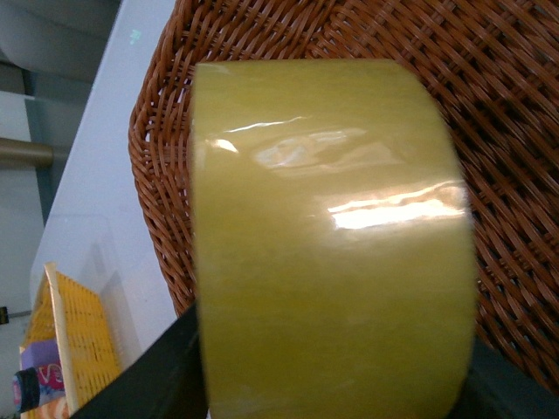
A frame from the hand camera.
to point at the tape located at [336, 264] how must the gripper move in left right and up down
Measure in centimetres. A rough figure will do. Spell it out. Right by zero centimetres; up by three centimetres.
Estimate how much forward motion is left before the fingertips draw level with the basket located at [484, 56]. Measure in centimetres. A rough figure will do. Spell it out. Six centimetres.
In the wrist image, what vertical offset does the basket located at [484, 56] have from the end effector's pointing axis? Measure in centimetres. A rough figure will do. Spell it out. Up by six centimetres.
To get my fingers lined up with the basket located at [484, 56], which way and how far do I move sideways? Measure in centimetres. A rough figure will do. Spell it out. Right by seven centimetres.
